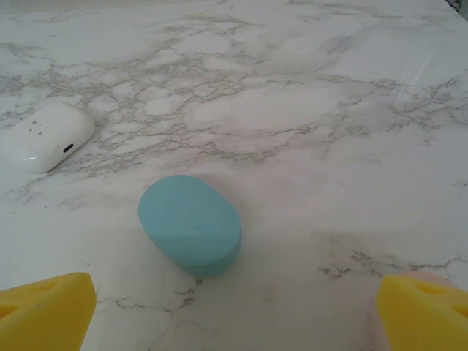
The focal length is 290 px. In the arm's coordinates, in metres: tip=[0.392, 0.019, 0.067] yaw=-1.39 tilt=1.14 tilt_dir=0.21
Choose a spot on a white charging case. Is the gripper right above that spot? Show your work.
White charging case: at (45, 135)
Where the gripper would land: (241, 326)
Error right in the picture ≈ -0.132 m
Error up in the picture ≈ 0.113 m
Picture right, in the arm's axes = (cos(yaw), sin(yaw)) = (cos(-1.39), sin(-1.39)) = (0.180, -0.984)
Picture up, in the arm's axes = (-sin(yaw), cos(yaw)) = (0.984, 0.180)
Move = error right × picture right + error up × picture up = -0.132 × (0.180, -0.984) + 0.113 × (0.984, 0.180) = (0.087, 0.150) m
Goal = tip + move = (0.392, 0.019) + (0.087, 0.150) = (0.479, 0.169) m
Distance to move = √(0.087² + 0.150²) = 0.173 m
Lined up (within 0.02 m)? 0.173 ≥ 0.02, so no
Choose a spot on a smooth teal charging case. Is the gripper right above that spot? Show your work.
Smooth teal charging case: at (189, 223)
Where the gripper would land: (241, 326)
Error right in the picture ≈ -0.025 m
Error up in the picture ≈ 0.041 m
Picture right, in the arm's axes = (cos(yaw), sin(yaw)) = (cos(-1.39), sin(-1.39)) = (0.180, -0.984)
Picture up, in the arm's axes = (-sin(yaw), cos(yaw)) = (0.984, 0.180)
Move = error right × picture right + error up × picture up = -0.025 × (0.180, -0.984) + 0.041 × (0.984, 0.180) = (0.036, 0.032) m
Goal = tip + move = (0.392, 0.019) + (0.036, 0.032) = (0.428, 0.051) m
Distance to move = √(0.036² + 0.032²) = 0.048 m
Lined up (within 0.02 m)? 0.048 ≥ 0.02, so no
